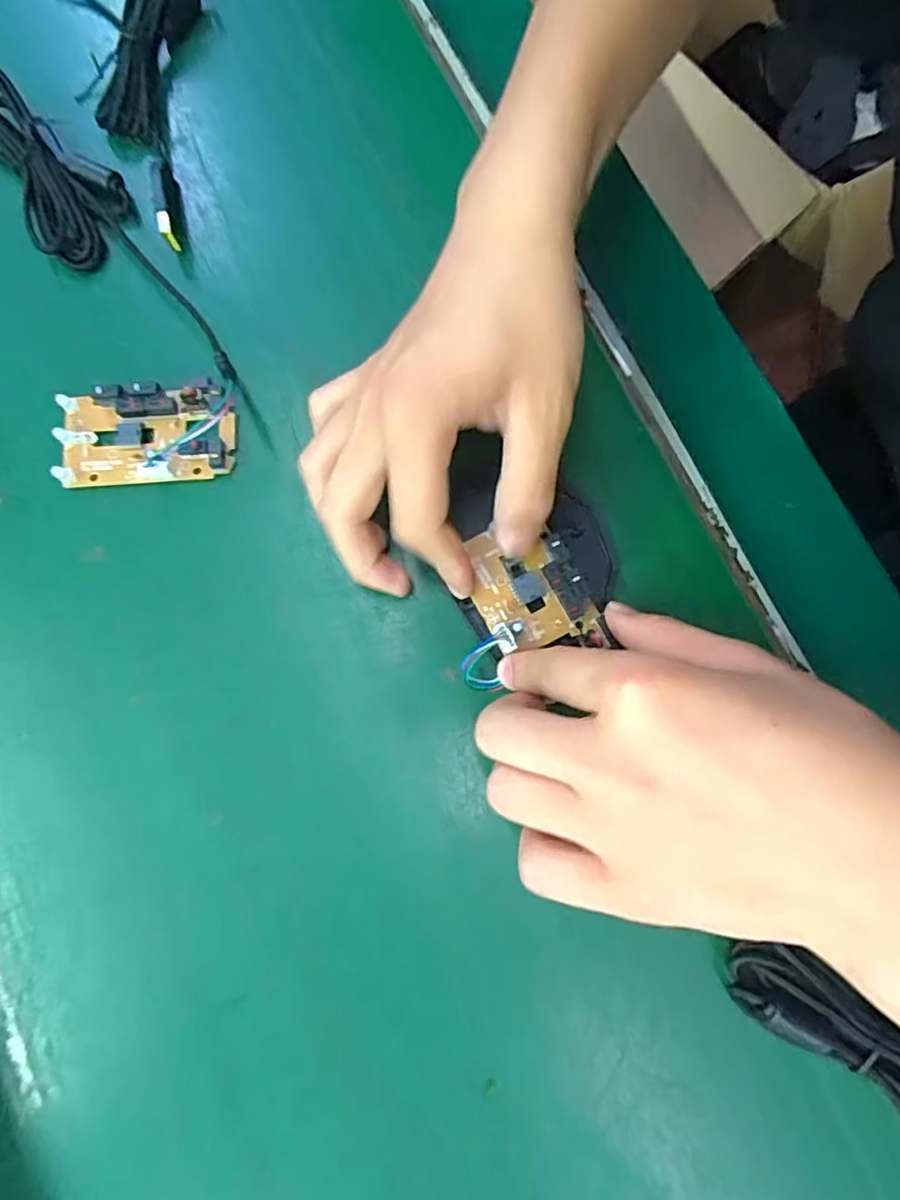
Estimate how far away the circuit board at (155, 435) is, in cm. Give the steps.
Endpoints: (53, 437), (238, 425)
Real span ≈ 8.5 cm
Span in pixels = √((238 − 53)² + (437 − 425)²) = 185 px
Focal length ≈ 620 px
Distance = focal length × real span ÷ span in pixels = 620 × 8.5 ÷ 185 = 28.5 cm
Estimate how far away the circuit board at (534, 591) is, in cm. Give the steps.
Endpoints: (459, 603), (596, 604)
Real span ≈ 5.8 cm
Span in pixels = √((596 − 459)² + (604 − 603)²) = 137 px
Distance = focal length × real span ÷ span in pixels = 620 × 5.8 ÷ 137 = 26.2 cm
